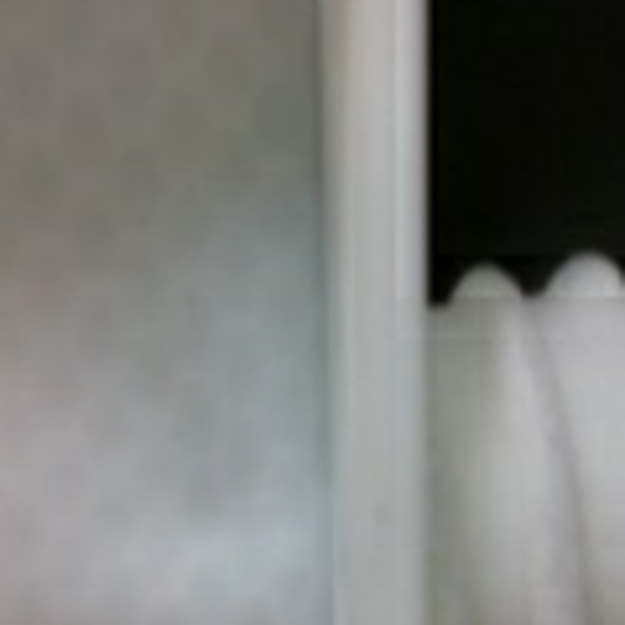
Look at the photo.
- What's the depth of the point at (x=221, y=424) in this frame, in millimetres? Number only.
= 103
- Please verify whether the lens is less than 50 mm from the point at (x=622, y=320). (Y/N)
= N.
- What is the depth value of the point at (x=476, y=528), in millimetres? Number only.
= 65
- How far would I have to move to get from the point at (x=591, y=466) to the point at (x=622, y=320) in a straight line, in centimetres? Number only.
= 0.9
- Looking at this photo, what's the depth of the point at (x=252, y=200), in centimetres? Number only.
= 9.9
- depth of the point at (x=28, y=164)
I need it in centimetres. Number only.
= 9.7
